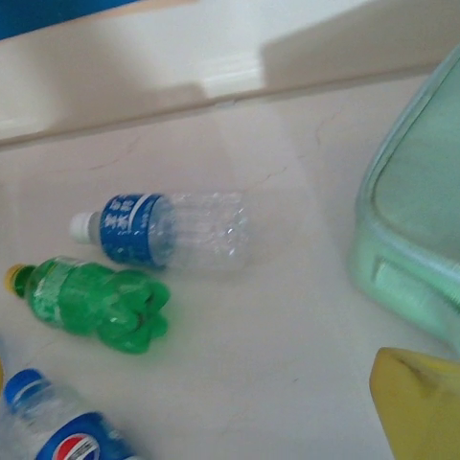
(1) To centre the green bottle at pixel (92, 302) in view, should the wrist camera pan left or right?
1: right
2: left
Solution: 2: left
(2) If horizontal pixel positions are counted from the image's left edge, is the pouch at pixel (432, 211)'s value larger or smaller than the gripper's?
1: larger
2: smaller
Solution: 1: larger
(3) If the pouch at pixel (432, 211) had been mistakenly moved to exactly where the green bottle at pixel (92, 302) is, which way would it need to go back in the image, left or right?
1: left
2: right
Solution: 2: right
